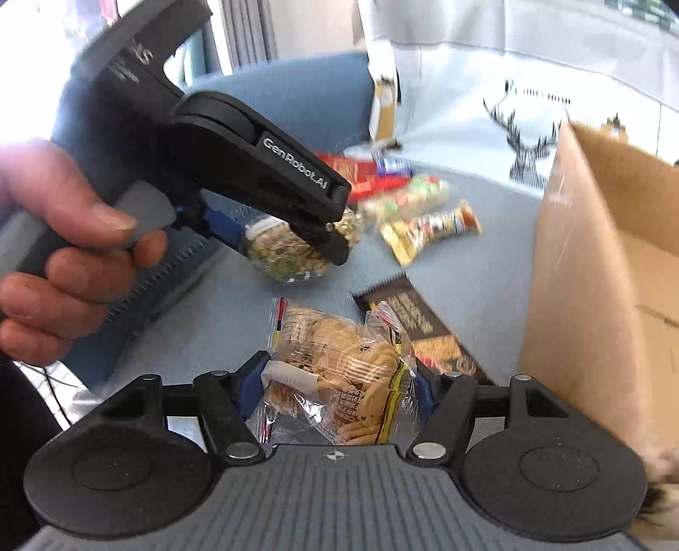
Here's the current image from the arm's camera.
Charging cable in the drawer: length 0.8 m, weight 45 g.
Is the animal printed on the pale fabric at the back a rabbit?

No, it's an antlered deer.

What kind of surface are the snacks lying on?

They are lying on a blue-grey, fabric-like padded surface.

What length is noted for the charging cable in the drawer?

0.8 m

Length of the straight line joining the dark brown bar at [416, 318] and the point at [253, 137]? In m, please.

0.161

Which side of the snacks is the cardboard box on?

To the right of them.

